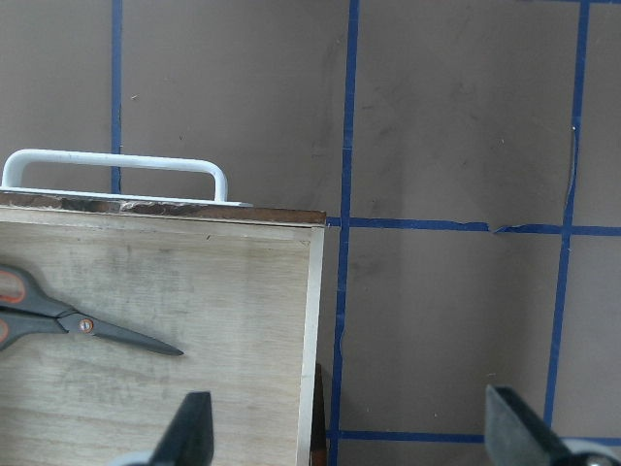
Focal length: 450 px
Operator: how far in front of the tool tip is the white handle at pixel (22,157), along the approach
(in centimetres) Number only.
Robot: 18.0
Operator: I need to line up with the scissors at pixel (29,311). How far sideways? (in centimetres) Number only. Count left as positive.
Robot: +23.9
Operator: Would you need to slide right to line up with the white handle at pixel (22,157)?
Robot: No.
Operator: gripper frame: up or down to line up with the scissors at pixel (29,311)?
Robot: down
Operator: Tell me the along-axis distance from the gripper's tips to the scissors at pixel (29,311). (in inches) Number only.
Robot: 7.6
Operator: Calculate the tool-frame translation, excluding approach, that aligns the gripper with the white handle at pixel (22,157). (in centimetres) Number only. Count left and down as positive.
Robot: (+22.8, -9.6)
